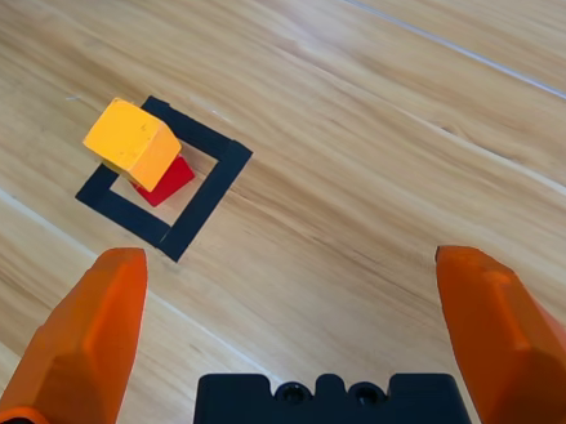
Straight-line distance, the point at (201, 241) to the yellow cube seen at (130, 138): 9.6 cm.
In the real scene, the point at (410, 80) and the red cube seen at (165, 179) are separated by 20.2 cm, point to point.
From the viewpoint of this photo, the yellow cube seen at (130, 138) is 31.5 cm away.
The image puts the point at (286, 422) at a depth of 7.4 cm.
